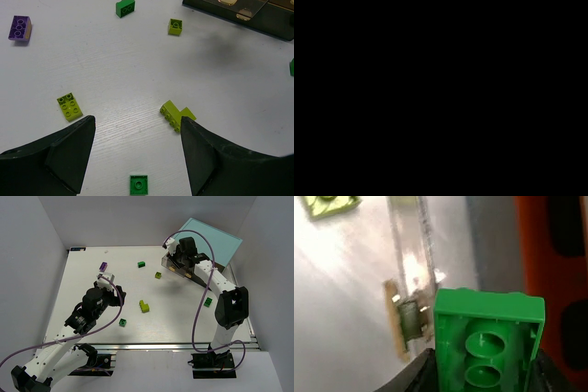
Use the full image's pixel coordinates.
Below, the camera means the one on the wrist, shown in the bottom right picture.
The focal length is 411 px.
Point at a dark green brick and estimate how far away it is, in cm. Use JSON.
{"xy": [486, 358], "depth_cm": 13.1}
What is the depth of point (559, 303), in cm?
26.1
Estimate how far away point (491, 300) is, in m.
0.122
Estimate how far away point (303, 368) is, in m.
0.284
